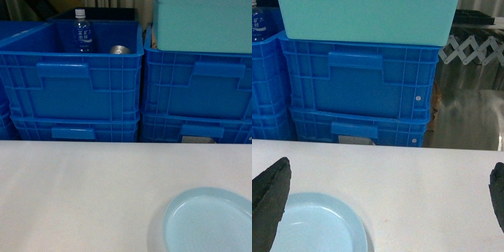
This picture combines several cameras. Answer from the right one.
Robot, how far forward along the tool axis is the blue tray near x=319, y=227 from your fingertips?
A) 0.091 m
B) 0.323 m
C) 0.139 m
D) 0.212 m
C
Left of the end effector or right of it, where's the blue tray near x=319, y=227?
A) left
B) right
A
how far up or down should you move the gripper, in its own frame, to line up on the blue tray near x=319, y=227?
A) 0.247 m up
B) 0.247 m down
B
